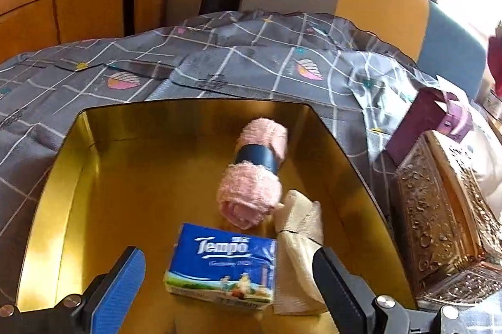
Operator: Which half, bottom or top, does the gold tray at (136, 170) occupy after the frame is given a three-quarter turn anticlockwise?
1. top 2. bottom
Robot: 1
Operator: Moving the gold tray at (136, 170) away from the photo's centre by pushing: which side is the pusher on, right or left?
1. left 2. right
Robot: 2
